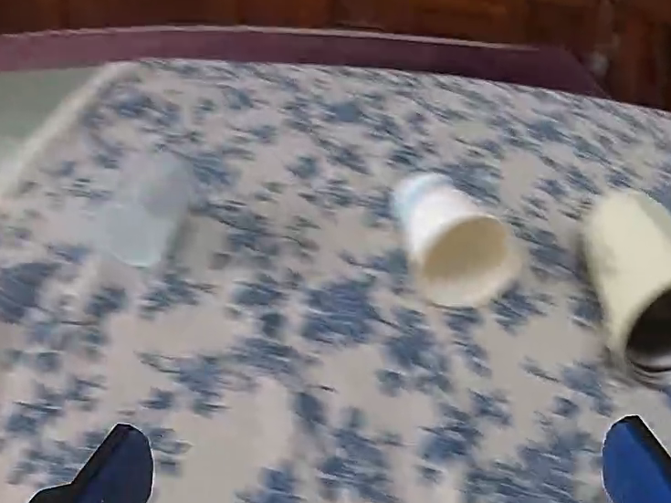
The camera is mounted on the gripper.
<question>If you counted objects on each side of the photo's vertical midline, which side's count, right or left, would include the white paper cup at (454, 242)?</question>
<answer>right</answer>
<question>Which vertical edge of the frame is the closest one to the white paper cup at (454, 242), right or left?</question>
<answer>right</answer>
